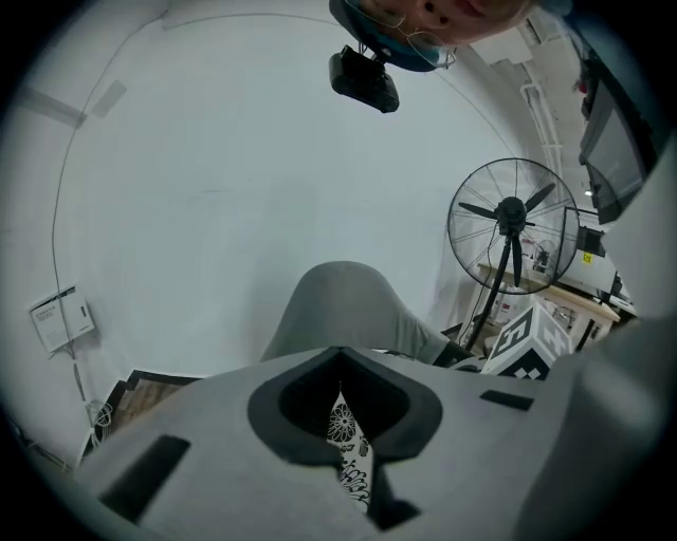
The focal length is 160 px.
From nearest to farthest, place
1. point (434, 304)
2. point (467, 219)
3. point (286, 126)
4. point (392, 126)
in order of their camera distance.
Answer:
point (286, 126) < point (392, 126) < point (467, 219) < point (434, 304)

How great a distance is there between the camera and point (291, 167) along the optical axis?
557 millimetres

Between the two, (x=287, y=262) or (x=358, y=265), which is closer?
(x=358, y=265)

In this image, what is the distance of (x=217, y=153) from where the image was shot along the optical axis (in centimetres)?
44.0

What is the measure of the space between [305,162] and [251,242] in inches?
15.37

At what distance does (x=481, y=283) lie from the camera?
77.4cm

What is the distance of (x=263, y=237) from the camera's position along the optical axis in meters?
0.60

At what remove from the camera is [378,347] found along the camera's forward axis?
19.16 inches

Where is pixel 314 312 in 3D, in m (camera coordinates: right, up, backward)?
(-0.061, -0.109, -0.392)

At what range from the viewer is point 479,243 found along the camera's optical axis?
2.561ft

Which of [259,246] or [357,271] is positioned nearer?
[357,271]

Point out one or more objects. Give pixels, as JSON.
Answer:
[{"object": "fan", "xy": [513, 227]}]

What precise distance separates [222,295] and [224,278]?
80 mm

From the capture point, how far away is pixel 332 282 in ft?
1.40

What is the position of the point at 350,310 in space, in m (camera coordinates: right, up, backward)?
(0.033, -0.119, -0.451)

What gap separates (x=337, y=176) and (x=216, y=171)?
1.611ft

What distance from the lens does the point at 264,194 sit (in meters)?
0.55

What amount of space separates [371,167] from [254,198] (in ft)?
1.75
